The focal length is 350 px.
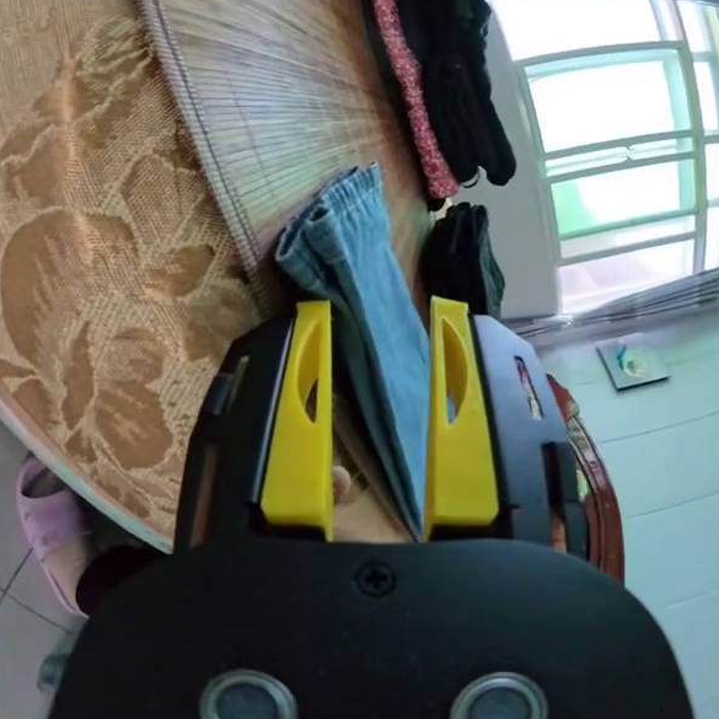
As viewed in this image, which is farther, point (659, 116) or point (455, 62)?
point (659, 116)

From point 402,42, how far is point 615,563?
2.824 meters

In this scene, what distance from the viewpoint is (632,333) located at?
3068 millimetres

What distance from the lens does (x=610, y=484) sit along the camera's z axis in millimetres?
2087

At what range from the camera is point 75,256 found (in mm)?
151

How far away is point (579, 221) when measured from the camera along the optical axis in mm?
2802

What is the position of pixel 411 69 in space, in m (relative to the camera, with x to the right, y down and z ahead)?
(0.136, -0.777, 0.720)

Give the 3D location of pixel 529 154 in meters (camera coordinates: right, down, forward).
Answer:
(1.465, -1.724, 2.414)

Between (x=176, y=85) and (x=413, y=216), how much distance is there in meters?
0.654

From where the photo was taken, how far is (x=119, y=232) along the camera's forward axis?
0.517 ft

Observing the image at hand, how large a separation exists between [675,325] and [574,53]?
2.973 metres

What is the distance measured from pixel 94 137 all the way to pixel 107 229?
0.172 feet

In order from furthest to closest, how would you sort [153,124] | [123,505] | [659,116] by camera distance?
[659,116]
[123,505]
[153,124]

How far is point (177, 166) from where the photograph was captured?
0.162 m

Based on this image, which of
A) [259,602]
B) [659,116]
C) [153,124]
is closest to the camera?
[259,602]

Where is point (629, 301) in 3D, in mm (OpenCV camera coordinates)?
(2860, -521, 2965)

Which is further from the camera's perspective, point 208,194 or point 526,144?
point 526,144

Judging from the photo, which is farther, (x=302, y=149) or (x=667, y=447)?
(x=667, y=447)

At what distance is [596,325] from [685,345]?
3.353ft

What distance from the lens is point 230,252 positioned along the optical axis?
0.652ft

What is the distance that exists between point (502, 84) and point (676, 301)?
9.606ft

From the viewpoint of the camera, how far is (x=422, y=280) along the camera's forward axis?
70.6 cm

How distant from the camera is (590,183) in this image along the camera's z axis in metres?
2.534
